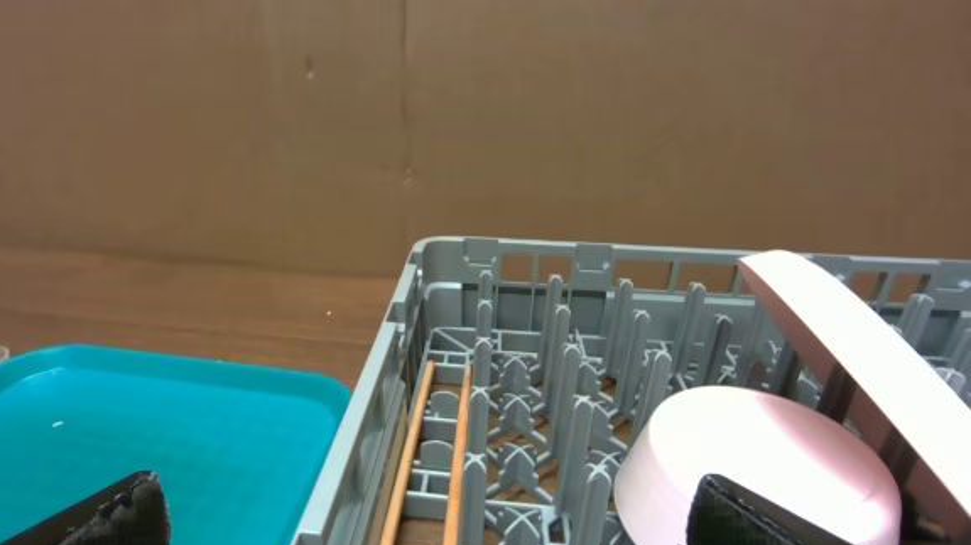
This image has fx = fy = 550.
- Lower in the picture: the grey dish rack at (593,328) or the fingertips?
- In the picture, the fingertips appear lower than the grey dish rack at (593,328).
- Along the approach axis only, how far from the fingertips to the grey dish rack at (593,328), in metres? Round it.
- Roughly 0.36m ahead of the tips.
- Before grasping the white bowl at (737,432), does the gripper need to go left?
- No
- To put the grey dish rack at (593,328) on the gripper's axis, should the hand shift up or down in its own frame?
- Move down.
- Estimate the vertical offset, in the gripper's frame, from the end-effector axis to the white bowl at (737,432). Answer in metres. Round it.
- Go 0.09m down.
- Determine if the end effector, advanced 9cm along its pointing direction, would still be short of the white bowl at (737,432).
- Yes
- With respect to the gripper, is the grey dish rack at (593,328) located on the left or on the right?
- Right, no doubt.
